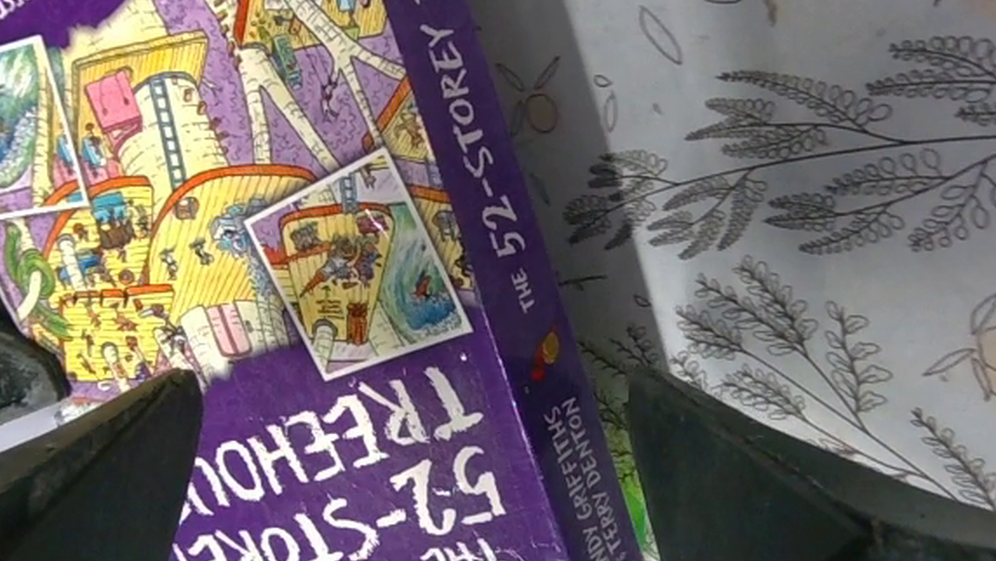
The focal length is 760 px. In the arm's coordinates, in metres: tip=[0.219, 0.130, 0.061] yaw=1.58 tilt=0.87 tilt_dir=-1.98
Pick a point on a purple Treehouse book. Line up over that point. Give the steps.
Purple Treehouse book: at (171, 32)
Where the gripper would land: (416, 375)
Offset right in the picture ≈ -0.060 m
Offset up in the picture ≈ 0.058 m
Picture right, in the arm's axes = (cos(yaw), sin(yaw)) = (cos(1.58), sin(1.58)) = (-0.009, 1.000)
Picture up, in the arm's axes = (-sin(yaw), cos(yaw)) = (-1.000, -0.009)
Move = offset right * picture right + offset up * picture up = -0.060 * (-0.009, 1.000) + 0.058 * (-1.000, -0.009) = (-0.057, -0.061) m
Goal = tip + move = (0.219, 0.130) + (-0.057, -0.061) = (0.162, 0.069) m
Distance to move = sqrt((-0.057)^2 + (-0.061)^2) = 0.083 m
Lined up to begin with (within 0.02 m)? 0.083 >= 0.02, so no
